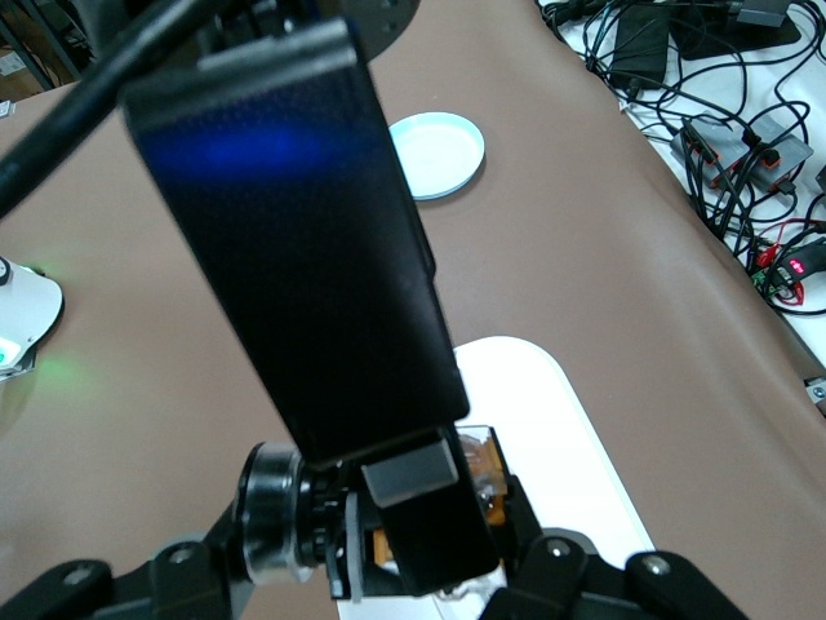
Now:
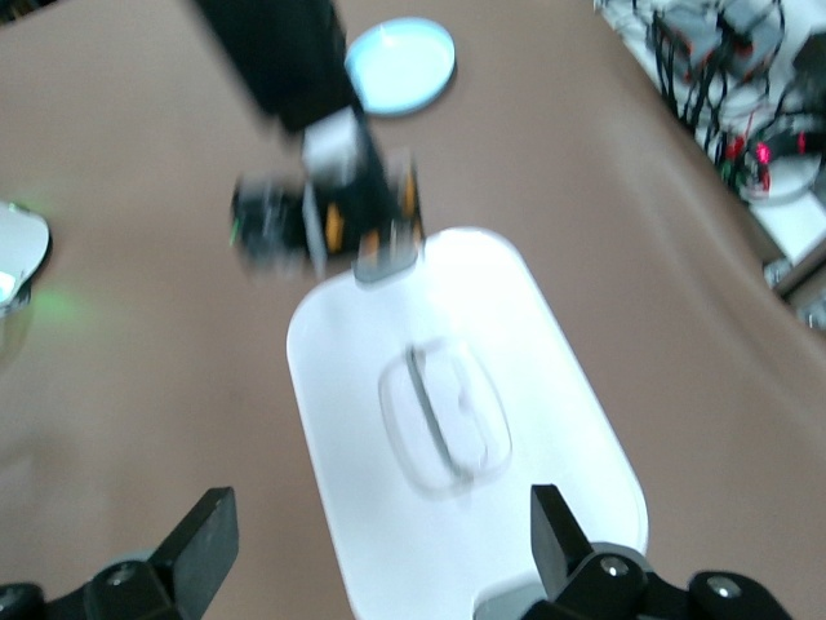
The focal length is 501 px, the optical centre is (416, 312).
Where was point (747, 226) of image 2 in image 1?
[784, 339]
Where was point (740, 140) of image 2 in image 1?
[771, 251]
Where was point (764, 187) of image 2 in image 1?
[798, 298]
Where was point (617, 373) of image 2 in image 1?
[654, 490]
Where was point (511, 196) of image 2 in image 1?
[540, 292]
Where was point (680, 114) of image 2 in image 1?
[709, 219]
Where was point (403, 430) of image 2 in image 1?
hidden
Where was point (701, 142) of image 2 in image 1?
[731, 249]
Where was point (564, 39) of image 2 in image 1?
[592, 139]
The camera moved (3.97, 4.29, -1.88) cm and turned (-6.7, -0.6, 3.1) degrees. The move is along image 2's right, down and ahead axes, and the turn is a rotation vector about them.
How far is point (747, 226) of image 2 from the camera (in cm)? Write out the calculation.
Match in image 1: (784, 339)
Lens distortion: small
Corrected for the turn = (784, 339) rotated by (6.7, 0.6, -3.1) degrees = (793, 260)
Shift in x = 793 - 747 = 46 px
Pixels from centre = 793 - 416 = 377 px
Depth = (focal length * move right - pixels from centre * move ahead) / shift = (501 * 3.97 - 377 * (-1.88)) / 46 = (1988.97 - (-708.76)) / 46 = 2697.73 / 46 = 58.6 cm
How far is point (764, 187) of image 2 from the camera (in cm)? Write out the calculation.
Match in image 1: (798, 298)
Lens distortion: small
Corrected for the turn = (798, 298) rotated by (6.7, 0.6, -3.1) degrees = (808, 217)
Shift in x = 808 - 764 = 44 px
Pixels from centre = 808 - 416 = 392 px
Depth = (focal length * move right - pixels from centre * move ahead) / shift = (501 * 3.97 - 392 * (-1.88)) / 44 = (1988.97 - (-736.96)) / 44 = 2725.93 / 44 = 62.0 cm
